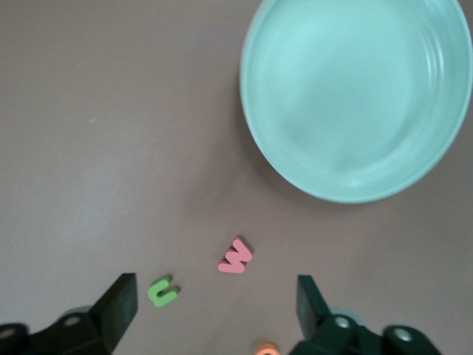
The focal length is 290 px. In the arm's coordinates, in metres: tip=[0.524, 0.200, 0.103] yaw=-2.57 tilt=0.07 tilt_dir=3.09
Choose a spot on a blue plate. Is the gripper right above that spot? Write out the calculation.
Blue plate: at (355, 86)
Spot straight below the gripper: (218, 223)
Offset right in the picture ≈ 0.124 m
Offset up in the picture ≈ 0.123 m
Picture right, in the arm's axes = (cos(yaw), sin(yaw)) = (cos(-2.57), sin(-2.57)) = (-0.841, -0.541)
Picture up, in the arm's axes = (-sin(yaw), cos(yaw)) = (0.541, -0.841)
Move = offset right × picture right + offset up × picture up = 0.124 × (-0.841, -0.541) + 0.123 × (0.541, -0.841) = (-0.038, -0.171) m
New position = tip + move = (0.524, 0.200) + (-0.038, -0.171) = (0.486, 0.029) m
Length of the move = √((-0.038)² + (-0.171)²) = 0.175 m
Lined up (within 0.02 m)? 0.175 ≥ 0.02, so no
